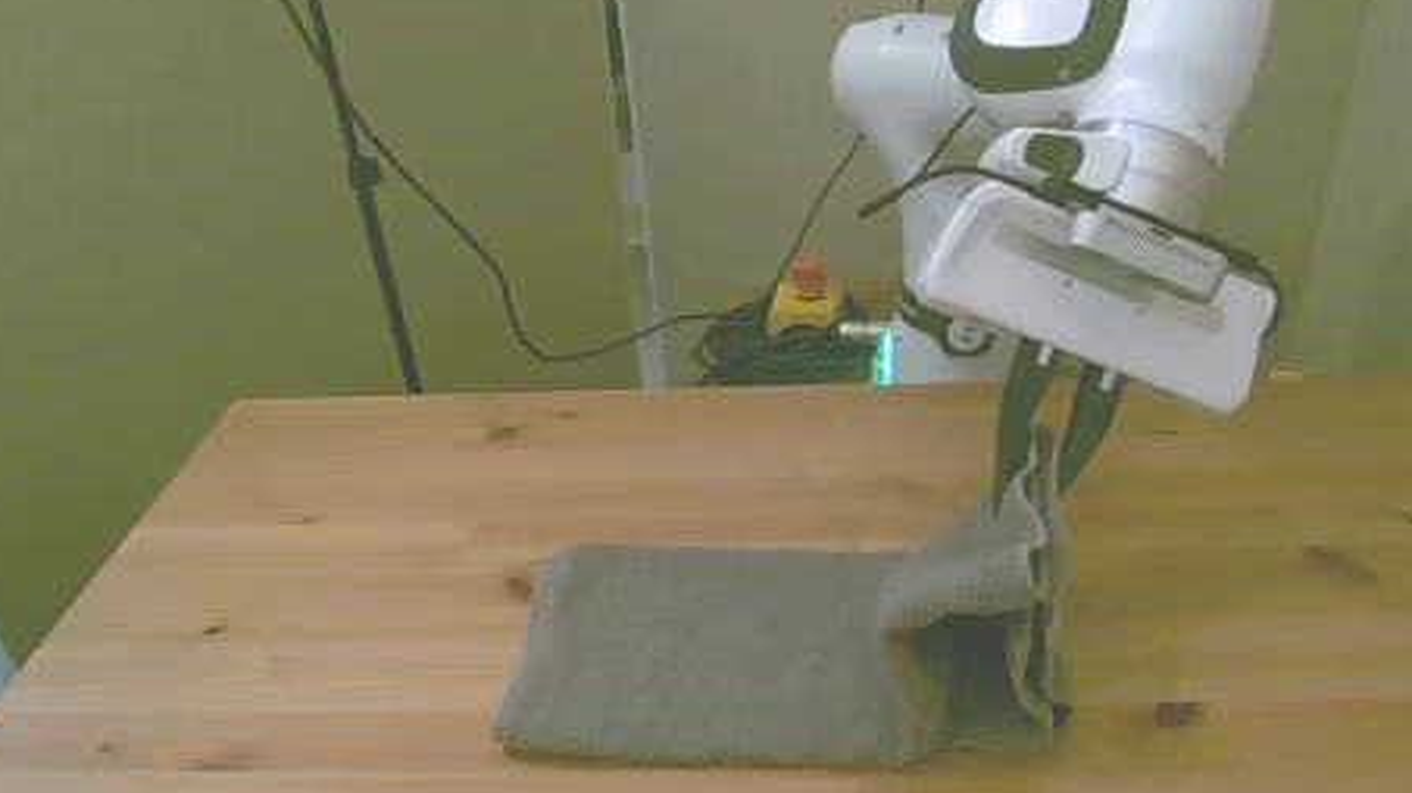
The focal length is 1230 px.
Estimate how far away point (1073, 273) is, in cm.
68.0
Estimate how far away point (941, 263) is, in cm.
66.9
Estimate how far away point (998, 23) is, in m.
0.699
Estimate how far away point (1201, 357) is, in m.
0.689
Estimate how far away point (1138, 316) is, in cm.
68.5
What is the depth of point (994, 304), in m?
0.675
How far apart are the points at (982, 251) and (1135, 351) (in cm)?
10.3
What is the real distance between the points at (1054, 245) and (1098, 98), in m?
0.087
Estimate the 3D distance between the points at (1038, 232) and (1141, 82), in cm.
9.7
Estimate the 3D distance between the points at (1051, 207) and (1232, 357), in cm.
13.6
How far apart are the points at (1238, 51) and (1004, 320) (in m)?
0.190
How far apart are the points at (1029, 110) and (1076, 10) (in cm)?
6.1
